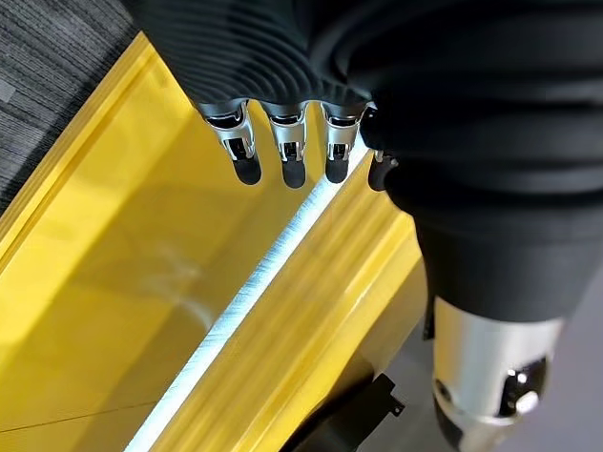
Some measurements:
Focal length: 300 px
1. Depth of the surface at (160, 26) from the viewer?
74 mm
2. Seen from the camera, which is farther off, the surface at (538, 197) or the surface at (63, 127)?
the surface at (63, 127)
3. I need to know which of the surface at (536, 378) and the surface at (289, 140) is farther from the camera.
the surface at (289, 140)
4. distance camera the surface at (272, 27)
67 mm
